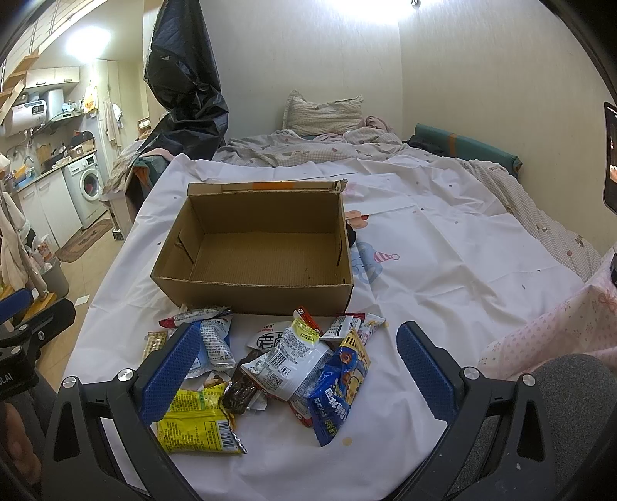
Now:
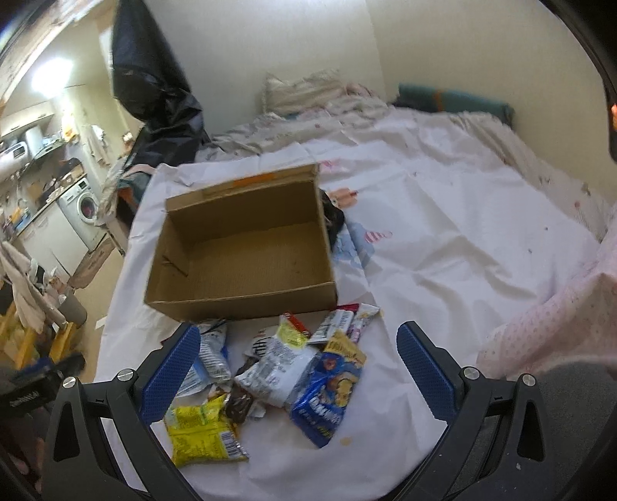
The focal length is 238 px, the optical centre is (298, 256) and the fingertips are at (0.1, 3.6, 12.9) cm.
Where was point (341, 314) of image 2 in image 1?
[350, 319]
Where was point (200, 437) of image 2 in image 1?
[194, 424]
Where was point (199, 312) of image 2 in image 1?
[205, 299]
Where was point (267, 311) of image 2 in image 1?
[275, 309]
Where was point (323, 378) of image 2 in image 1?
[336, 372]
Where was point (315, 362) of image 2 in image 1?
[326, 358]
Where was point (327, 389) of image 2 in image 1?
[339, 382]
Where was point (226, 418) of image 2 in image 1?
[223, 407]
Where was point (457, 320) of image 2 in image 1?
[456, 337]
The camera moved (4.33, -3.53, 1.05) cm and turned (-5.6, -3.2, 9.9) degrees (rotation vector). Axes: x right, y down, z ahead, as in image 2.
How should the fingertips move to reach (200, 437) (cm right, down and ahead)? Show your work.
Same point in image 1: (194, 424)
Lens distortion: too large to triangulate
Estimated depth ≈ 19.2 cm
Right of the camera ≈ -11.1 cm
Down from the camera ≈ 20.3 cm
Offset = (right, down, depth) − fingertips = (-11.1, 20.3, 19.2) − (0.1, 3.6, 12.9) = (-11.2, 16.7, 6.3) cm
Between the fingers? no
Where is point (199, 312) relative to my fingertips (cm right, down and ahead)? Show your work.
Same point in image 1: (205, 299)
Lens distortion: too large to triangulate
Estimated depth ≈ 31.9 cm
Right of the camera ≈ -14.5 cm
Down from the camera ≈ 8.1 cm
Offset = (right, down, depth) − fingertips = (-14.5, 8.1, 31.9) − (0.1, 3.6, 12.9) = (-14.6, 4.5, 19.0) cm
Between the fingers? no
